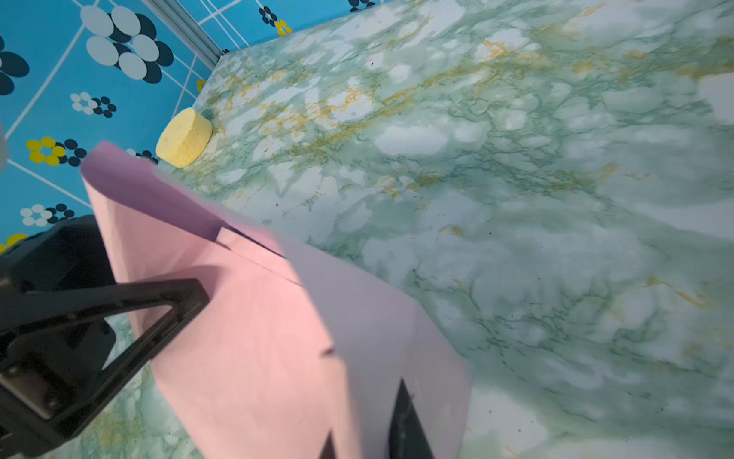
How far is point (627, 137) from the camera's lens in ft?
0.678

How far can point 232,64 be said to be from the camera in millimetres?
620

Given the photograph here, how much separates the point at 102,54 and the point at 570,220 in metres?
0.815

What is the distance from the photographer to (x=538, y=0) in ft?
0.973

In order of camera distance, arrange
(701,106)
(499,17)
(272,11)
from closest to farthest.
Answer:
(701,106)
(499,17)
(272,11)

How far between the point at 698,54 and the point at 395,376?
0.314 metres

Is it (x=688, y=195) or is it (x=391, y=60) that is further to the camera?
(x=391, y=60)

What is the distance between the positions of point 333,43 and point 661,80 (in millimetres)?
411

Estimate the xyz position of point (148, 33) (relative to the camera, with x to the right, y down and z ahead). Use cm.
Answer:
(-46.5, -39.2, 62.2)

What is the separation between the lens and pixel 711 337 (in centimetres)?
15.0

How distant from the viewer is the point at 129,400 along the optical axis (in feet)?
1.144

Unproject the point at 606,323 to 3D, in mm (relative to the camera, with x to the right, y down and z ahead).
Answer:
(148, 55, 173)

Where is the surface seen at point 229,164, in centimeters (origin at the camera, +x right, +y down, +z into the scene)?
(-21.5, -9.7, 45.9)

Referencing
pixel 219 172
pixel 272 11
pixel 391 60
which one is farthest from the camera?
pixel 272 11

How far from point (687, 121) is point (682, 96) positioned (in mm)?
22

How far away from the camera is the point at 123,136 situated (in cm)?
60.7

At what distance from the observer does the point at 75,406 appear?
0.435 ft

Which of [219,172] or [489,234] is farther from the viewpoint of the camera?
[219,172]

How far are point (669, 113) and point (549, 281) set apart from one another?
146 mm

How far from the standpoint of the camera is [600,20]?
25.4cm

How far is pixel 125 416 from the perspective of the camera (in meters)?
0.342

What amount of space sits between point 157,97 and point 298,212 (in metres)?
0.553

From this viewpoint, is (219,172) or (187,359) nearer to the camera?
(187,359)
